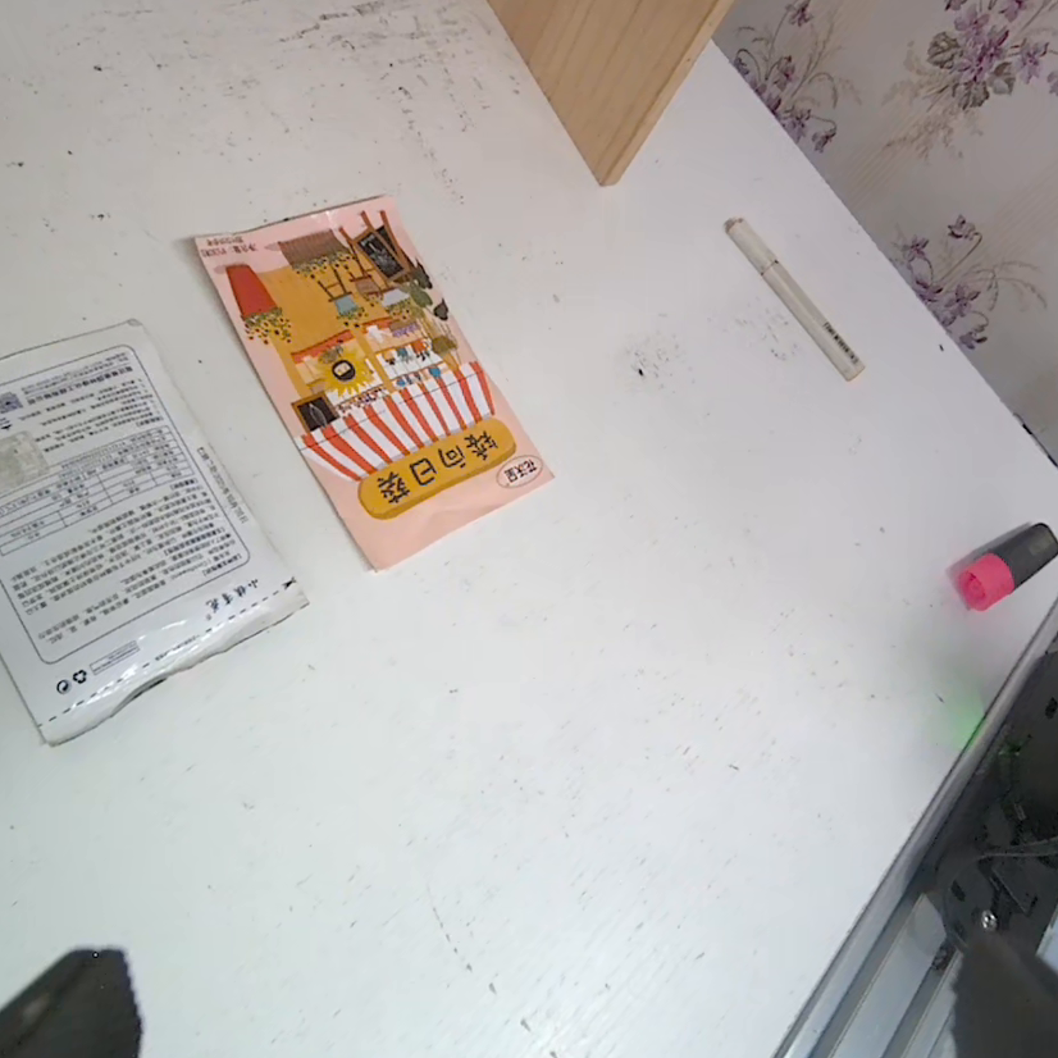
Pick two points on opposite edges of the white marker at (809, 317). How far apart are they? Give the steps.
Physical span ≈ 13.3 cm
Endpoints: (731, 219), (857, 376)
Span in pixels = √((857 - 731)² + (376 - 219)²) = 201 px
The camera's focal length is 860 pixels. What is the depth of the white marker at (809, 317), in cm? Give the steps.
Depth = focal length · physical span / span in pixels = 860 · 13.3 / 201 = 56.9 cm
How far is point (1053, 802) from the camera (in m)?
0.453
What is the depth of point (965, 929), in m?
0.437
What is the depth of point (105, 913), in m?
0.298
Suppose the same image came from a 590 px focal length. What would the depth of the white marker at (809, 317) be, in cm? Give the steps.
Depth = focal length · physical span / span in pixels = 590 · 13.3 / 201 = 39.0 cm
